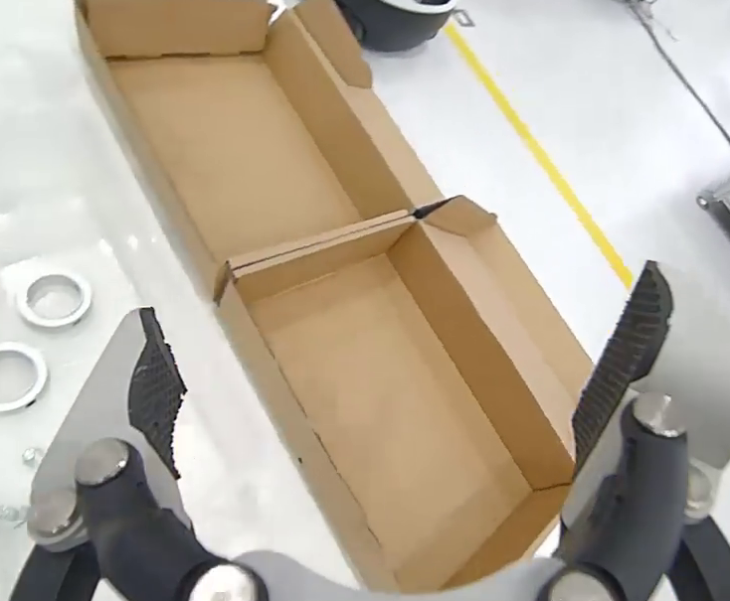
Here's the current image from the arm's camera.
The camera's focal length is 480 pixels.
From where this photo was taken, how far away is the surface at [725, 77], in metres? 3.645m
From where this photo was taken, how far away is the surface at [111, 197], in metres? 0.450m
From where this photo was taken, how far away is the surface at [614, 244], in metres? 2.023m
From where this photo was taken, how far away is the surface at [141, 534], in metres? 0.074m
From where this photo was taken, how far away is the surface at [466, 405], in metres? 0.508m
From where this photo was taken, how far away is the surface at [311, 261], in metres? 0.452m
